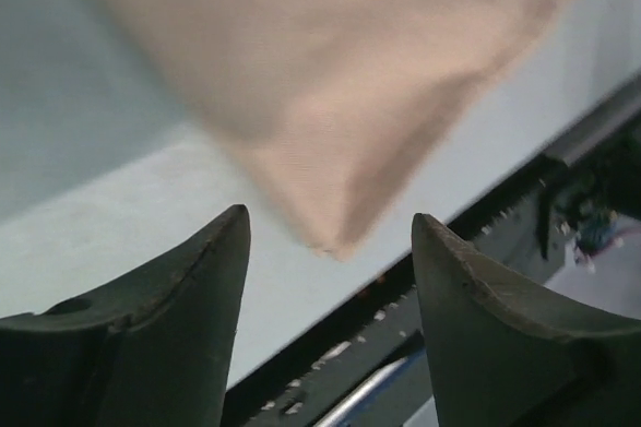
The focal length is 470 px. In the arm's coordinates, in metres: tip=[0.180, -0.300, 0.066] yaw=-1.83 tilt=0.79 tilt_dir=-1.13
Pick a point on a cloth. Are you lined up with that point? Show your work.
Cloth: pixel (331, 20)
Where the gripper would land if it went straight down: (243, 166)
Error right in the image ≈ 0.043 m
Error up in the image ≈ 0.055 m
Image right, in the arm's axes = (cos(yaw), sin(yaw)) = (cos(-1.83), sin(-1.83)) = (-0.256, -0.967)
Image up, in the arm's axes = (-sin(yaw), cos(yaw)) = (0.967, -0.256)
Move = error right × image right + error up × image up = 0.043 × (-0.256, -0.967) + 0.055 × (0.967, -0.256) = (0.042, -0.056) m
New position = tip + move = (0.180, -0.300) + (0.042, -0.056) = (0.222, -0.356) m
Length of the move = √(0.042² + (-0.056)²) = 0.070 m
Lined up (within 0.02 m)? 0.070 ≥ 0.02, so no
